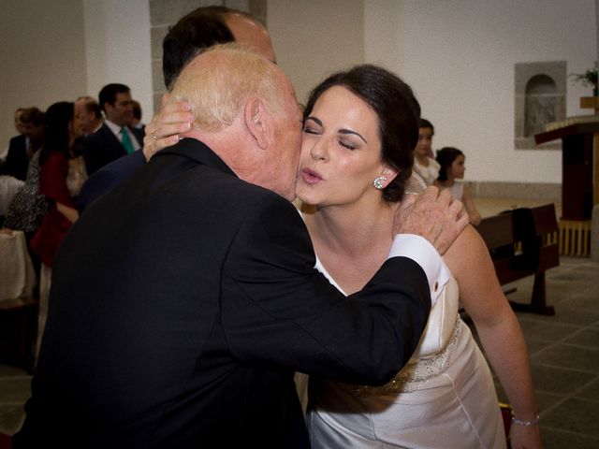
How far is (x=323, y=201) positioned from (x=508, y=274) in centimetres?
433

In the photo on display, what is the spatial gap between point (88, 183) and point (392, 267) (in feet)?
3.55

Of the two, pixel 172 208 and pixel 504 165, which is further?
pixel 504 165

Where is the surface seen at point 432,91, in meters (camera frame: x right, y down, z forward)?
(2.36, -2.36, 14.02)

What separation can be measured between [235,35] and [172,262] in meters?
1.35

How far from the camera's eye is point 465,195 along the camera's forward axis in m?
6.77

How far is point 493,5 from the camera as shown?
43.3ft

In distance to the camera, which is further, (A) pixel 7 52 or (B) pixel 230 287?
(A) pixel 7 52

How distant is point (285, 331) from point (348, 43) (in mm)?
12527

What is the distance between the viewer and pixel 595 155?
29.4 ft

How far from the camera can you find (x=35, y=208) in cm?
516

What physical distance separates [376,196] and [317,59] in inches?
408

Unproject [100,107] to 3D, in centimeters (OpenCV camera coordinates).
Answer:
(-159, -94, 634)

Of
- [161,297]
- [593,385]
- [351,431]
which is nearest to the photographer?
[161,297]

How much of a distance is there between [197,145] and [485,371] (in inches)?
49.9

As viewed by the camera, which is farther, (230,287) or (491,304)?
(491,304)

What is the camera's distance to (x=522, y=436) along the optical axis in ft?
7.38

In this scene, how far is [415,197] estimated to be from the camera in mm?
2098

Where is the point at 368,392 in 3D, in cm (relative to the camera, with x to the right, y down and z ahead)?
(18, 44, 208)

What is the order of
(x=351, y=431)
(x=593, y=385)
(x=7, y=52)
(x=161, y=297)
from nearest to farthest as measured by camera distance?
(x=161, y=297)
(x=351, y=431)
(x=593, y=385)
(x=7, y=52)

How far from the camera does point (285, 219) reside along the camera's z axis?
1.33 meters

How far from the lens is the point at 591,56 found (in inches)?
487

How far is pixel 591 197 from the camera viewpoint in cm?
877
